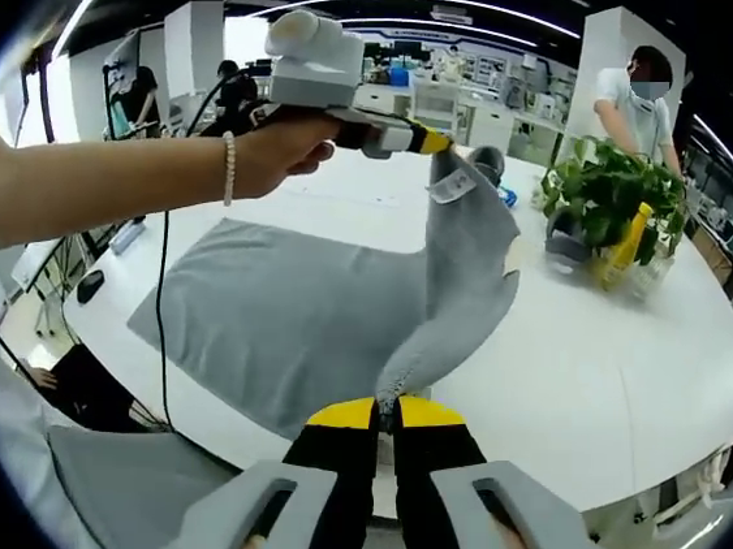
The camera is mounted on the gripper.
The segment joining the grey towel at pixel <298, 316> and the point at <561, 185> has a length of 628 millimetres.
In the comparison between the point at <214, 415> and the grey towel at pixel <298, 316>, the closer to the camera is the point at <214, 415>.
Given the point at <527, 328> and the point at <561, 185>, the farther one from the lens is the point at <561, 185>.
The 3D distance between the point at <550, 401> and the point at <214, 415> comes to 438 millimetres.
